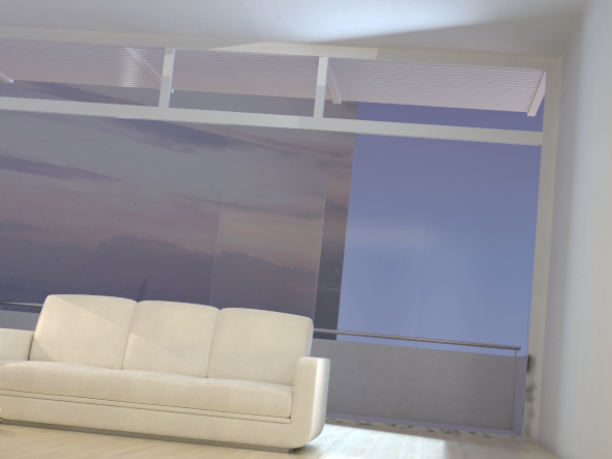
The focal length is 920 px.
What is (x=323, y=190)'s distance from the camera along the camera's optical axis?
28.9 ft

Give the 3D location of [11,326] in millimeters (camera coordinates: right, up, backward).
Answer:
(-3212, -1066, -10145)

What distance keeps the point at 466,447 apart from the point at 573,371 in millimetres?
1070

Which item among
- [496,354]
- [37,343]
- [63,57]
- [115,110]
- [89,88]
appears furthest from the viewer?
[89,88]

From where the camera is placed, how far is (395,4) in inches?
306

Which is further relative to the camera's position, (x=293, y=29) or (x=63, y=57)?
(x=63, y=57)

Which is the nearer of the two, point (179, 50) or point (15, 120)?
point (179, 50)

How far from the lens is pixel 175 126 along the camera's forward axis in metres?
14.6

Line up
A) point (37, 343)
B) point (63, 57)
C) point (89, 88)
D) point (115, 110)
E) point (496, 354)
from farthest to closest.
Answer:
1. point (89, 88)
2. point (63, 57)
3. point (115, 110)
4. point (496, 354)
5. point (37, 343)

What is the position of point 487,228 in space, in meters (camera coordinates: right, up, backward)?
(1.70, 0.01, -8.54)

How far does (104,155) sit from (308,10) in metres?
6.60

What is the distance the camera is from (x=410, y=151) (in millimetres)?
8740

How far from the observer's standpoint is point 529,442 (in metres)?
8.03

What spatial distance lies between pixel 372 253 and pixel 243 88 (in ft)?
9.38

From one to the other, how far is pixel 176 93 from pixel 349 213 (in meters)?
7.15

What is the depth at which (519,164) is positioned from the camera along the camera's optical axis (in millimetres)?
8591

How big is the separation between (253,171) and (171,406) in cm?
381

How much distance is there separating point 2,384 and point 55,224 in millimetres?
8103

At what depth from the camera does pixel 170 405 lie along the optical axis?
5480 mm

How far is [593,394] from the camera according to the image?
5.59 metres

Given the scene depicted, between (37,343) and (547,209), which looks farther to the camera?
(547,209)

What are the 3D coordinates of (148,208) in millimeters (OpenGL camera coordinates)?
(-2418, 316, -14246)

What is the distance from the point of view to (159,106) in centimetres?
911
